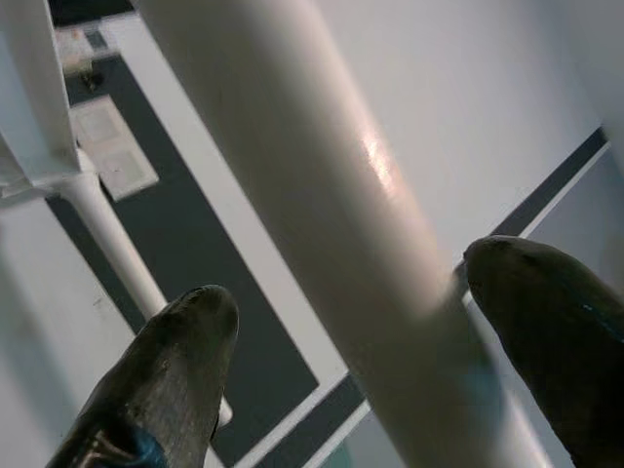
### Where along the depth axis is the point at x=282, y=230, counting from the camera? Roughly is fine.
9 centimetres.

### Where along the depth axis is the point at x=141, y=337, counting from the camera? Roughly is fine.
7 centimetres.

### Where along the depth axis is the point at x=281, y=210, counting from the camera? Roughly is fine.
9 centimetres.

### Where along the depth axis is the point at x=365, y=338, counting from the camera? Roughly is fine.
9 centimetres.

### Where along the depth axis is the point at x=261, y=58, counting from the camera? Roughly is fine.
8 centimetres.

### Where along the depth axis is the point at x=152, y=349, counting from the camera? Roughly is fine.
7 centimetres.

